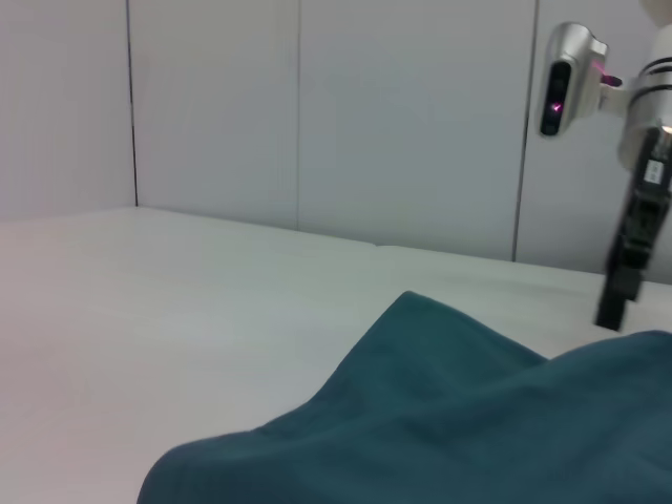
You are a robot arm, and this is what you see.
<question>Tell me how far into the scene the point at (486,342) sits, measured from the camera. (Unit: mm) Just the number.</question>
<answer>392</answer>
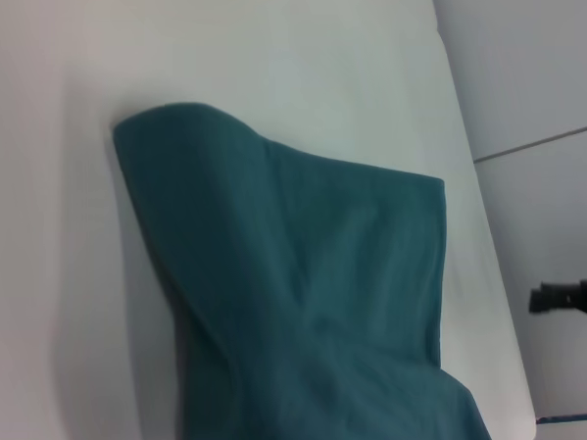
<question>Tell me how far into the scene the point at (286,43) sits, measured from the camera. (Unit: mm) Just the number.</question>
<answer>439</answer>
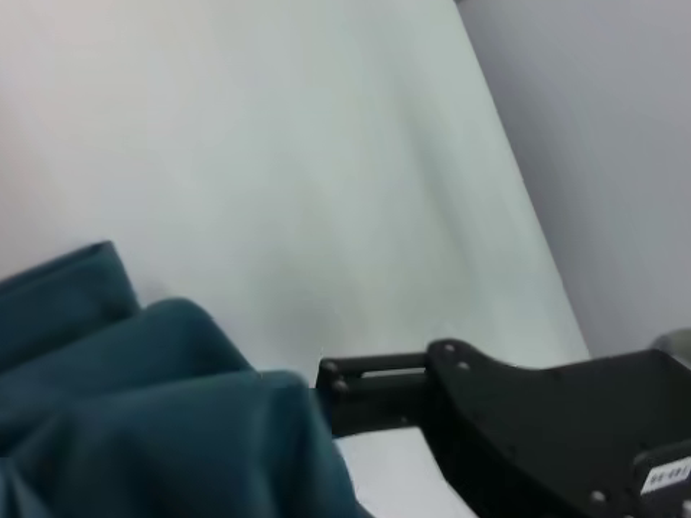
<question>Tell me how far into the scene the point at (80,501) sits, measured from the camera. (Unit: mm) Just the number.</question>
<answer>204</answer>
